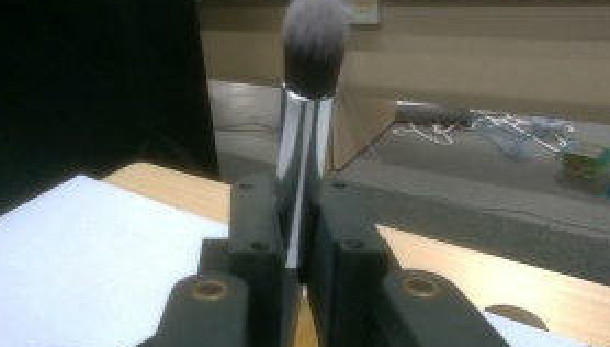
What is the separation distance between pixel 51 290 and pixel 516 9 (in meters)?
1.32

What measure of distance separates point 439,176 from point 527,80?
509 mm

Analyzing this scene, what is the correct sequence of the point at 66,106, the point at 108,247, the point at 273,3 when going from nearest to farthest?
the point at 108,247, the point at 66,106, the point at 273,3

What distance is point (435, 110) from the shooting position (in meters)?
2.17

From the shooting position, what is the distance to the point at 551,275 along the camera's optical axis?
1.459 feet

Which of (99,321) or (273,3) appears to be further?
(273,3)

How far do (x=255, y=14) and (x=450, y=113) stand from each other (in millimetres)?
1020

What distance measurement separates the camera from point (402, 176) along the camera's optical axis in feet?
6.01

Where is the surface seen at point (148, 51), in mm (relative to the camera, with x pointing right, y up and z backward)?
(-438, 340, -1289)

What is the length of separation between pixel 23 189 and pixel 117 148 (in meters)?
0.28

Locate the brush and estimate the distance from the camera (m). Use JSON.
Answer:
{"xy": [306, 124], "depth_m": 0.080}

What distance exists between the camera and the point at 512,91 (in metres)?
1.44

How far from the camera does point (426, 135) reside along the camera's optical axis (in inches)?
83.42

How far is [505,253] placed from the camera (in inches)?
57.03

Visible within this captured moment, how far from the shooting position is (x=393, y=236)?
508mm

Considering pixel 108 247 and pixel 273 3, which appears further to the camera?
pixel 273 3

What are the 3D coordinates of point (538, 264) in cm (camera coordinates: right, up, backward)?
(63.9, -25.3, -140.4)

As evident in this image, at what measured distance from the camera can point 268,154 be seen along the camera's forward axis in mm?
1968
